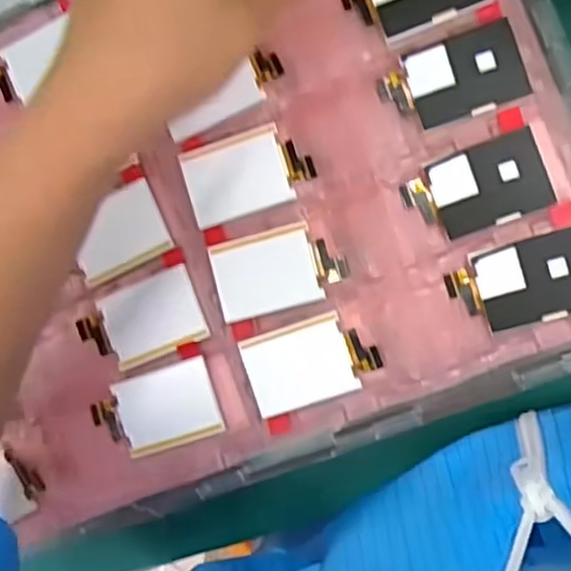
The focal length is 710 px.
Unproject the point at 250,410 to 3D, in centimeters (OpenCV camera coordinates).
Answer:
(-1.6, 5.6, 32.4)

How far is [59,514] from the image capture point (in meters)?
0.336

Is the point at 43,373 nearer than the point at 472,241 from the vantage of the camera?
No

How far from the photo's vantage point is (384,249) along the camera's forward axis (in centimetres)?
30.3

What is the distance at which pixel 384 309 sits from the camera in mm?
305

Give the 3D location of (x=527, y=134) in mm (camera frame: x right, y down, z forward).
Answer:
(100, -62, 290)

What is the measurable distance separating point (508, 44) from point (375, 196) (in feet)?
0.270

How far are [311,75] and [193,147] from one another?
0.205 ft

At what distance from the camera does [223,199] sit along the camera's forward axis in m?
0.325

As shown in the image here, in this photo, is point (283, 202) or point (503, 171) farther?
point (283, 202)

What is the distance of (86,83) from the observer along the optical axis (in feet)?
0.743

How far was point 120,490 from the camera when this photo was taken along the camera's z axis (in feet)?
1.099

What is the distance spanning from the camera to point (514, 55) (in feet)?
0.952

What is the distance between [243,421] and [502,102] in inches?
7.00

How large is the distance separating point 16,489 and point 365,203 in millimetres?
206

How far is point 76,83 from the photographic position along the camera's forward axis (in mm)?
227

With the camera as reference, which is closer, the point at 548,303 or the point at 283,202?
the point at 548,303

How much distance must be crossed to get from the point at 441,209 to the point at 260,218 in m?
0.080

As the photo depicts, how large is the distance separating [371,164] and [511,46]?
7.4 centimetres

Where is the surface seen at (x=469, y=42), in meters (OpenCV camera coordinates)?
(0.077, -0.102, 0.295)

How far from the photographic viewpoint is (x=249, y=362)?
0.320 m
